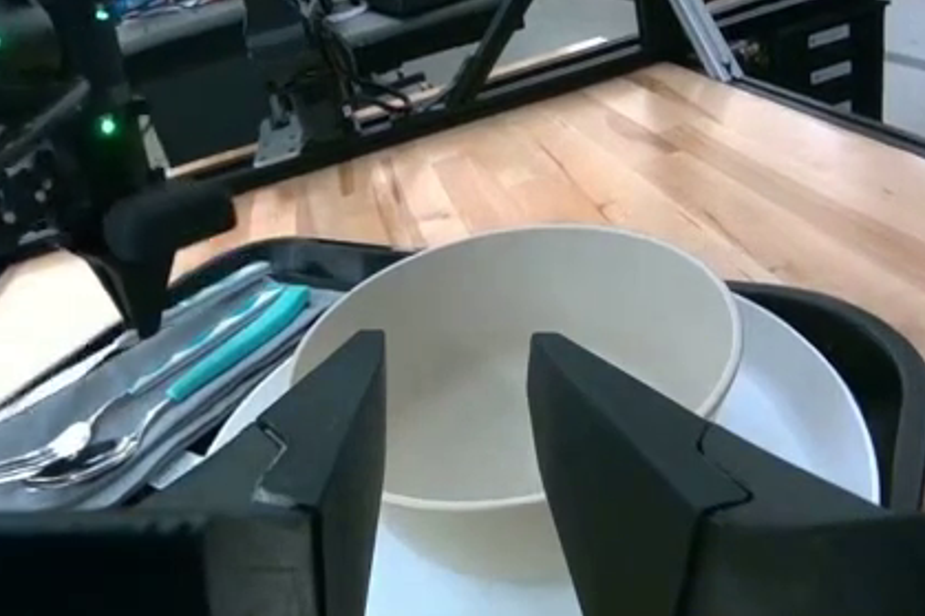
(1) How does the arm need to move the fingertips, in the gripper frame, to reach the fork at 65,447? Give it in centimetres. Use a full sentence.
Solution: Getting the fingertips onto the fork at 65,447 requires moving 19.5 centimeters to the left, 19.2 centimeters down and 23.8 centimeters forward.
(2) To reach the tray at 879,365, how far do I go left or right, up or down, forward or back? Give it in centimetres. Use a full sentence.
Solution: The end effector reaches the tray at 879,365 with its fingertips after moving 17.7 centimeters to the right, 8.5 centimeters down and 14.4 centimeters forward.
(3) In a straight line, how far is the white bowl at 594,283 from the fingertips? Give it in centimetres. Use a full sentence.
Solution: The distance from the fingertips to the white bowl at 594,283 is 22.0 centimeters.
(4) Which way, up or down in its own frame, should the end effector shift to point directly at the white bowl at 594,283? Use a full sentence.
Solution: For pointing at the white bowl at 594,283, the required vertical shift in the tool frame is down.
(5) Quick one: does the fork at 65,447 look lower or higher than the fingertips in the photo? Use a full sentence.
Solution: The fork at 65,447 is lower in the photo.
